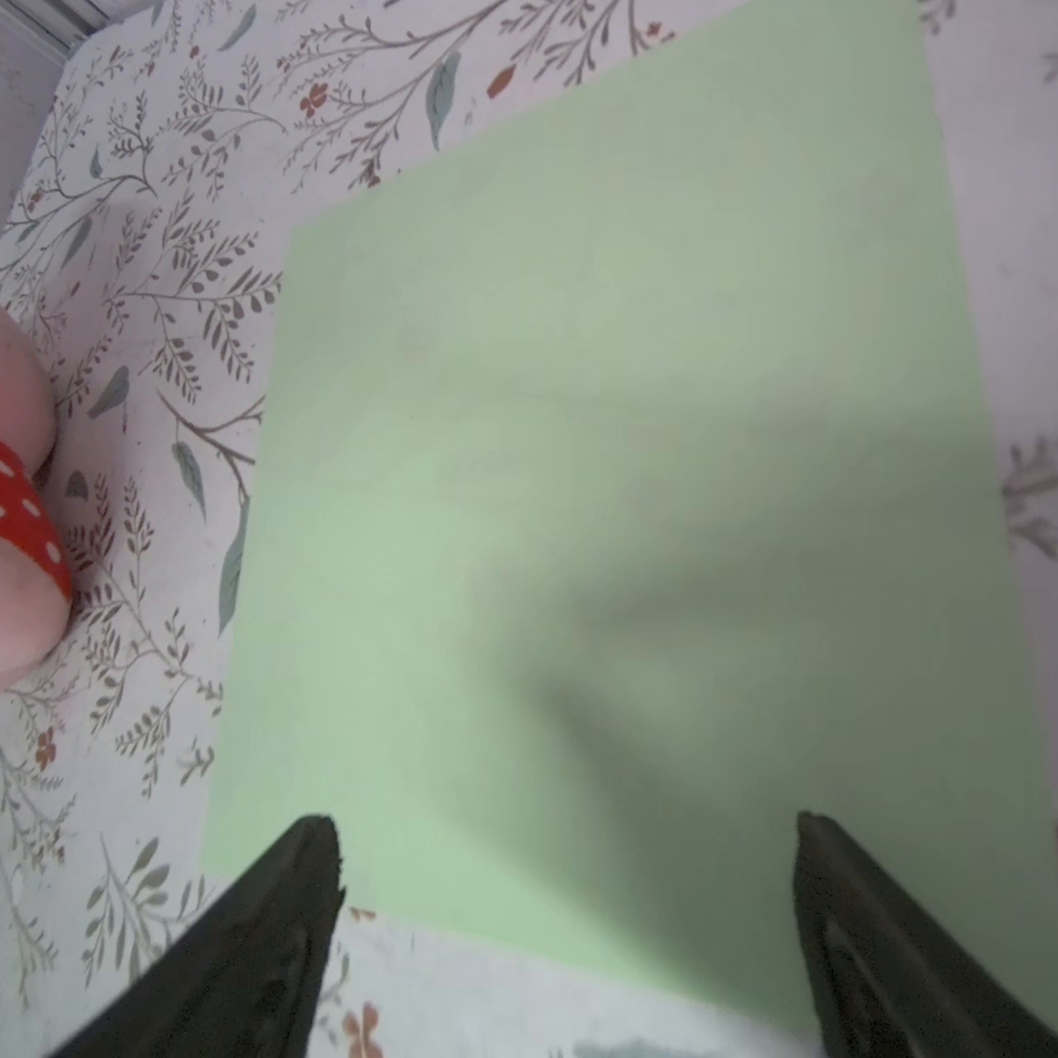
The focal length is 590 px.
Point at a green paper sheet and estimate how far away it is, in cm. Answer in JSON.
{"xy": [628, 607], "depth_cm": 12.3}
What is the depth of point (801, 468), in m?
0.112
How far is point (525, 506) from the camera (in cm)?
14.0
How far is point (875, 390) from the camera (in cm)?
10.9
